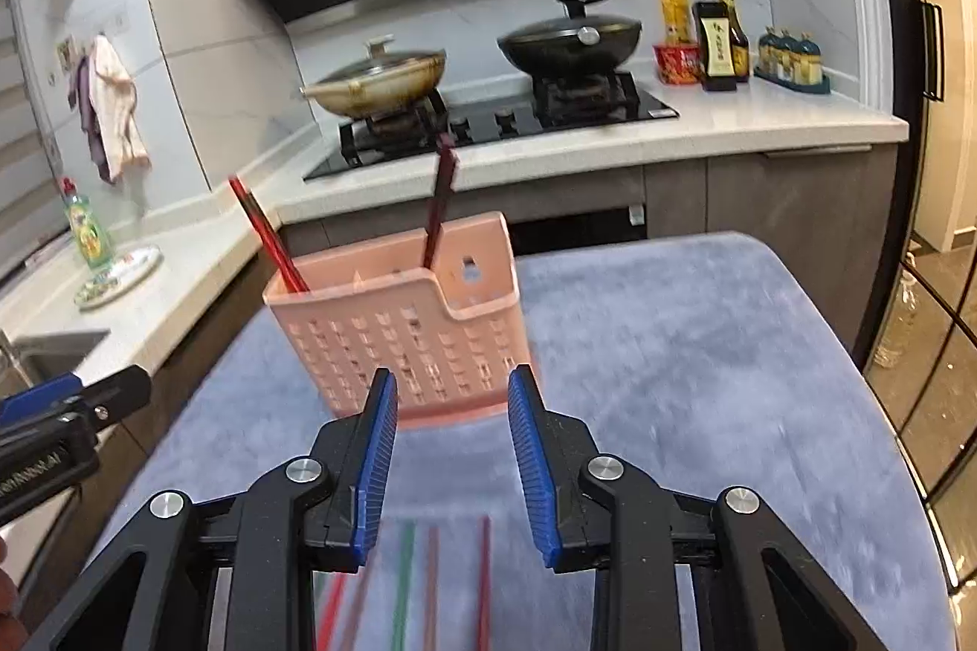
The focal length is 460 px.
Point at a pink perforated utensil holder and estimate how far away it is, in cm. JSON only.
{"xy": [450, 331], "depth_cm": 32.6}
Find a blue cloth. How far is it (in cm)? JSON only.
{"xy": [702, 368], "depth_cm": 33.9}
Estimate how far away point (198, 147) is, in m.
0.806
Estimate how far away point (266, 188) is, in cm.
96.4
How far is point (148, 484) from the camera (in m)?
0.363
